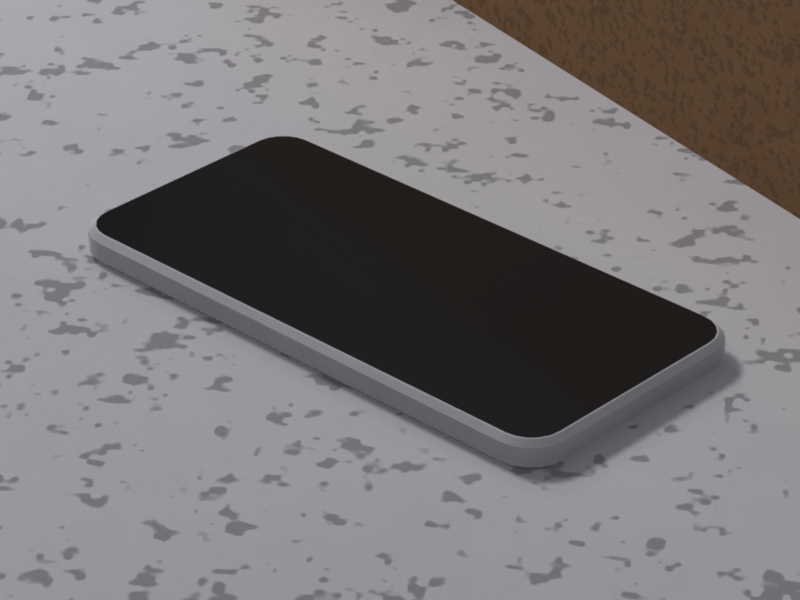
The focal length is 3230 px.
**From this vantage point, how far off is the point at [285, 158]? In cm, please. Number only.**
82.2

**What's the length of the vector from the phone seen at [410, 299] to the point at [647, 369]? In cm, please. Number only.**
6.2

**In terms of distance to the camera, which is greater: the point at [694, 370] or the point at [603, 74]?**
point at [603, 74]

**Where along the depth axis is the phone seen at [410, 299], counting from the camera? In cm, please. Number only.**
75.9

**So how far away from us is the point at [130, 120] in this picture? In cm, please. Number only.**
85.8

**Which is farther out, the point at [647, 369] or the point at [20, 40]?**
point at [20, 40]

